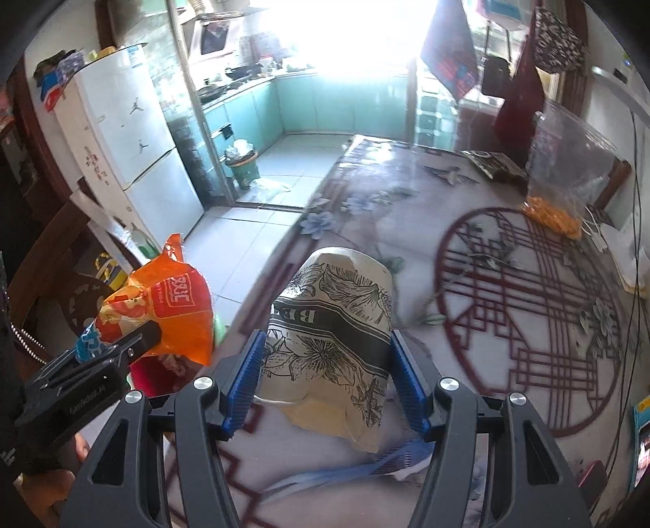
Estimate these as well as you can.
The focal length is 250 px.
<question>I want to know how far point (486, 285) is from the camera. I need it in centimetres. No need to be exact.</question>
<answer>31</answer>
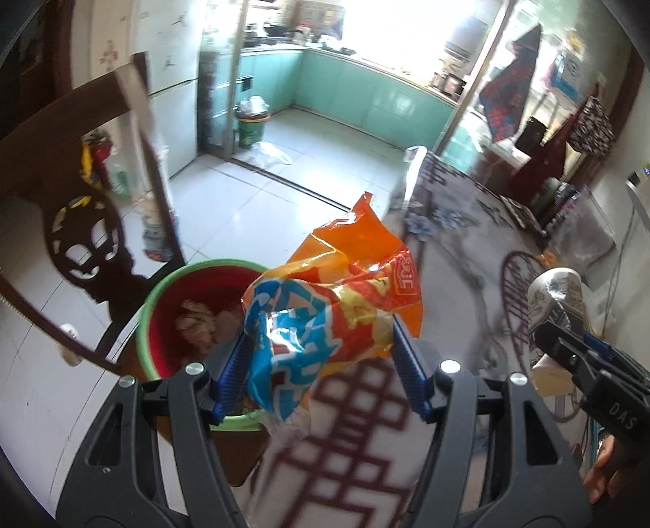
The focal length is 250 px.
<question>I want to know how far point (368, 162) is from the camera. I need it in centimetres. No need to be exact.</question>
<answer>205</answer>
